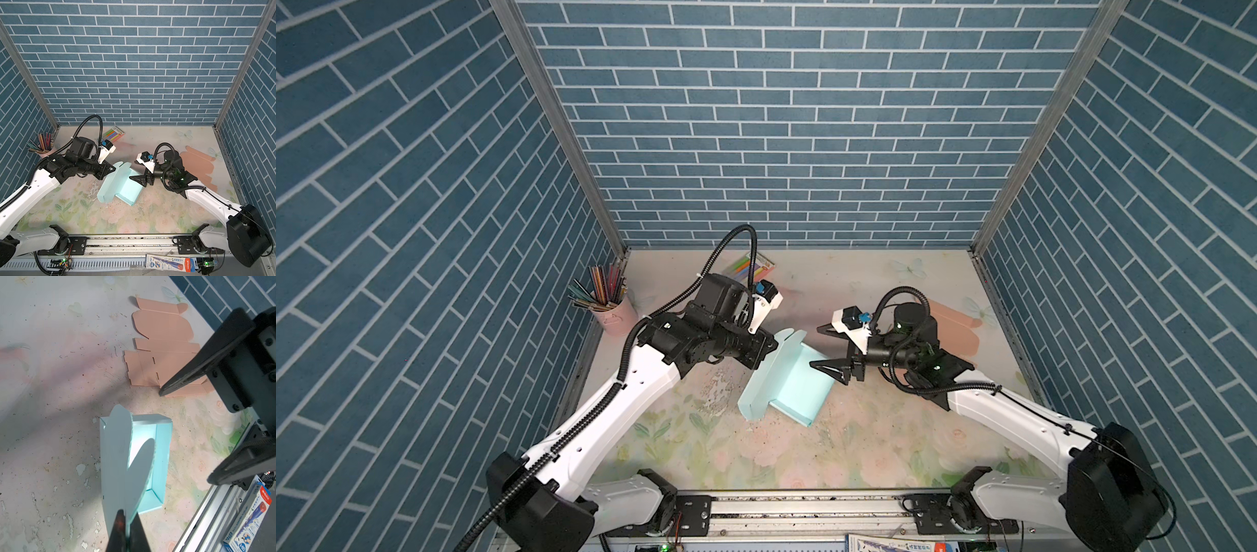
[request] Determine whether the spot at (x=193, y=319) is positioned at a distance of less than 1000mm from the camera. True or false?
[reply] true
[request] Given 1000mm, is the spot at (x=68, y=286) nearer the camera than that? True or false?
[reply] true
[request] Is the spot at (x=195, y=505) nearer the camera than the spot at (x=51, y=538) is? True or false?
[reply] false
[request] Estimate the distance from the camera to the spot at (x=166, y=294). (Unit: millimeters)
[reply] 576mm
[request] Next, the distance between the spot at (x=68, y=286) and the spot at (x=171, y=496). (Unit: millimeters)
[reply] 572mm
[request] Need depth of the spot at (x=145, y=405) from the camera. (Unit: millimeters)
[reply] 402mm
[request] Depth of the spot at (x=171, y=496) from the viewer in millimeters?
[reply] 351mm
